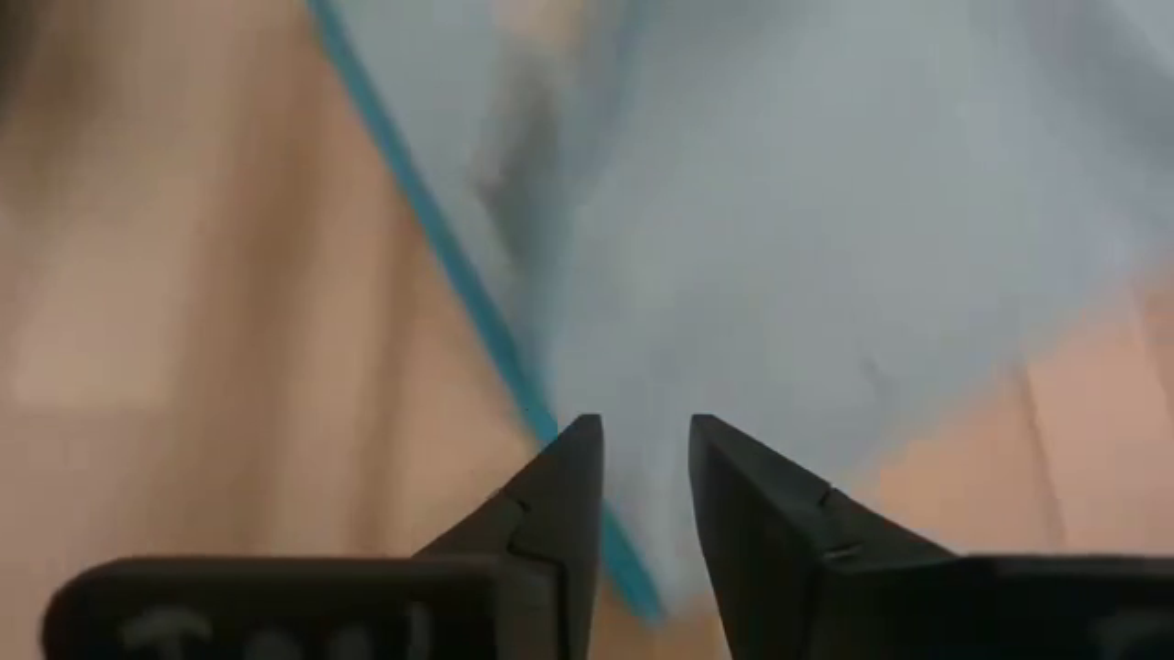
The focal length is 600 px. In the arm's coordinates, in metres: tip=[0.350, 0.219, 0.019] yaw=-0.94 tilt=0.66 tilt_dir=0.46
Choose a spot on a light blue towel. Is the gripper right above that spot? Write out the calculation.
Light blue towel: at (850, 189)
Spot straight below the gripper: (614, 452)
Error right in the picture ~ 0.070 m
Error up in the picture ~ 0.076 m
Picture right, in the arm's axes = (cos(yaw), sin(yaw)) = (cos(-0.94), sin(-0.94)) = (0.590, -0.808)
Picture up, in the arm's axes = (-sin(yaw), cos(yaw)) = (0.808, 0.590)
Move = error right * picture right + error up * picture up = 0.070 * (0.590, -0.808) + 0.076 * (0.808, 0.590) = (0.103, -0.012) m
New position = tip + move = (0.350, 0.219) + (0.103, -0.012) = (0.453, 0.207) m
Distance to move = sqrt(0.103**2 + (-0.012)**2) = 0.104 m
Lined up (within 0.02 m)? 0.104 >= 0.02, so no
